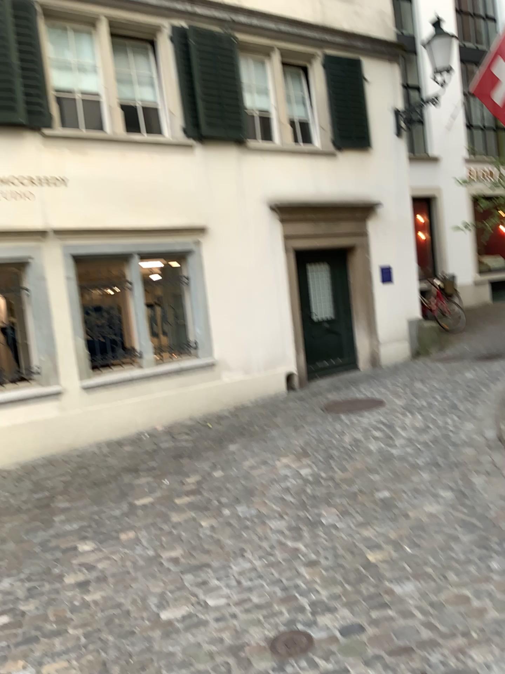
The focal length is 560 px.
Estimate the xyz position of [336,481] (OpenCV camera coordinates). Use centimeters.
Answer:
(61, 108, 415)

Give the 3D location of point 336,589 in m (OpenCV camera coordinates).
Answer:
(0.40, 1.22, 2.70)

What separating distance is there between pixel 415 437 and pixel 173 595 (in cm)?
283

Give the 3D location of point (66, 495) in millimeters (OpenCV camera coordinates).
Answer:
(-1550, 1319, 4641)

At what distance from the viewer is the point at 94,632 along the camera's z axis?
2.61m

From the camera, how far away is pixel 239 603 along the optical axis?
106 inches

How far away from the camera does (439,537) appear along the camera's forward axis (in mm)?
3117

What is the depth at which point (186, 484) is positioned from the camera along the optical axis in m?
4.53

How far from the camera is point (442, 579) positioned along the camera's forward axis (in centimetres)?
271

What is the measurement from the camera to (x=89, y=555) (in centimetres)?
344

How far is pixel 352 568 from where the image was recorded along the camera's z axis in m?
2.88

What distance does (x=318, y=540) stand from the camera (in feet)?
10.7

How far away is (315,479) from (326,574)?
4.66ft

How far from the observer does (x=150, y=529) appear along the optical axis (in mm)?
3736
